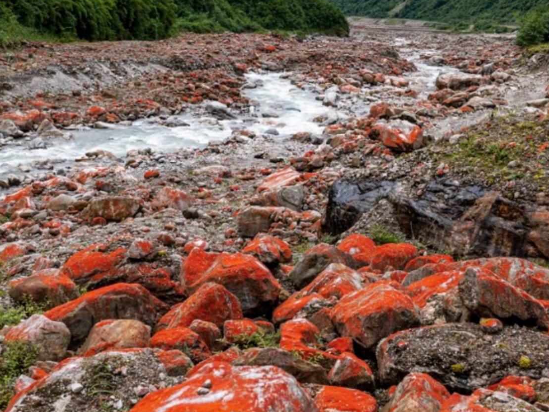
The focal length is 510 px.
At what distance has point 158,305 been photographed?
20.7 ft

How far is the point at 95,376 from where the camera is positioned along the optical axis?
3894 mm

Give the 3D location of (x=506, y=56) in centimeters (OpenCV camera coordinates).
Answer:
(1497, -963, 3327)

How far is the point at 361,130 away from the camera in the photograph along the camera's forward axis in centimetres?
1624

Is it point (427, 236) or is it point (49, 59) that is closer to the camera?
point (427, 236)

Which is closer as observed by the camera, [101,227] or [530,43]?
[101,227]

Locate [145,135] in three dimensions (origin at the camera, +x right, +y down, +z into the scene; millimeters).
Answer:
(-4318, -2380, 16959)

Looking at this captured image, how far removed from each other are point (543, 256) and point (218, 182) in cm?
782

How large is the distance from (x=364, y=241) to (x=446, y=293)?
281 cm

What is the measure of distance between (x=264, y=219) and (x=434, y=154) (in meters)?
3.30

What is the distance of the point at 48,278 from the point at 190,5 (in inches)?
1932

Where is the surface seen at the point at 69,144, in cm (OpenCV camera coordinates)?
(-625, -187, 1532)

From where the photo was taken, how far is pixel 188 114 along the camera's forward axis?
64.6 feet

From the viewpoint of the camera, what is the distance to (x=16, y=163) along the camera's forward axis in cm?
1339

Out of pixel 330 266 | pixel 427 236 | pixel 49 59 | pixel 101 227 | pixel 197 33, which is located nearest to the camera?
pixel 330 266

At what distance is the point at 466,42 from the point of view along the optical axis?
169ft

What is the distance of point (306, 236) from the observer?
936 centimetres

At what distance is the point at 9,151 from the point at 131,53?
540 inches

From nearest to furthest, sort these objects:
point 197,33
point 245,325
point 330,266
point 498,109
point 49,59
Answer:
point 245,325 → point 330,266 → point 498,109 → point 49,59 → point 197,33

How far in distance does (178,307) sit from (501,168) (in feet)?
18.0

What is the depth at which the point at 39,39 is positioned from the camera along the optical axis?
26378 mm

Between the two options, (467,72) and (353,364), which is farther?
(467,72)

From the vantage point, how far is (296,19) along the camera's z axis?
60.3 meters
